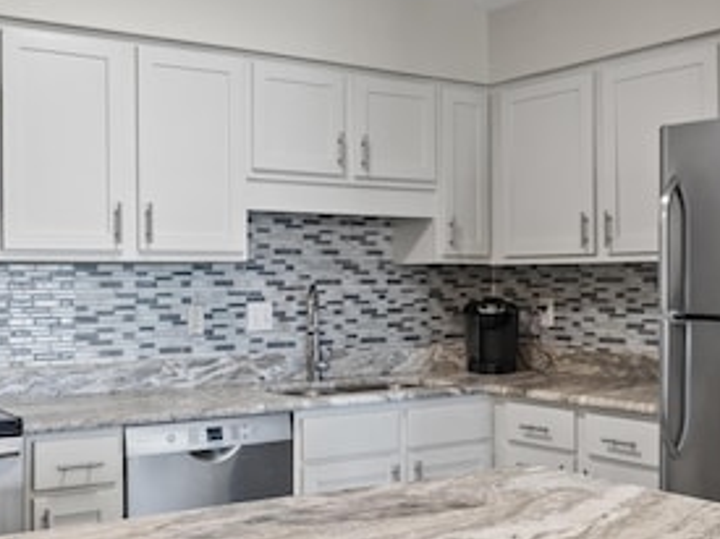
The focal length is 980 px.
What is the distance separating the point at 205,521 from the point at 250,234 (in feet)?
8.19

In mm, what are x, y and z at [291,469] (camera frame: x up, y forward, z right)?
(-671, 3261, -230)

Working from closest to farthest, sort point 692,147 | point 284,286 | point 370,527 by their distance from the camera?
point 370,527, point 692,147, point 284,286

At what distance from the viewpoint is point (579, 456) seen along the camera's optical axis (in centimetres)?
337

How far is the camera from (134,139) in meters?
3.26

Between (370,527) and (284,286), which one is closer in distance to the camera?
(370,527)

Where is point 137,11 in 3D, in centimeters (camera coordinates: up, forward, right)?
(85, 327, -74)

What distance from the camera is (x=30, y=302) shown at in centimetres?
330

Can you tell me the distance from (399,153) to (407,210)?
9.0 inches

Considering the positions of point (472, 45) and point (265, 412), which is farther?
point (472, 45)

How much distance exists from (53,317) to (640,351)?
2219 millimetres

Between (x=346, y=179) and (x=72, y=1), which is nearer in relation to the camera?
(x=72, y=1)

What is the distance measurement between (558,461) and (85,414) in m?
1.63

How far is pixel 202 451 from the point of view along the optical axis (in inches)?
120

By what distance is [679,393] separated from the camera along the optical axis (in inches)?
110

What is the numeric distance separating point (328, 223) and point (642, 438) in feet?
5.08

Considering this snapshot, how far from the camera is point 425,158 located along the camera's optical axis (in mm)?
3988

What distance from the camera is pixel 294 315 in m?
3.95

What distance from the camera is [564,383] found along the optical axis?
378cm

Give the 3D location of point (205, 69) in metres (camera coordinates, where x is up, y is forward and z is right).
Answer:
(0.69, 3.43, -0.54)

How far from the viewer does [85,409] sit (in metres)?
3.04

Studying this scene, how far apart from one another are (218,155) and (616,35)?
4.97 feet

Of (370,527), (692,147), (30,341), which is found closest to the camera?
(370,527)
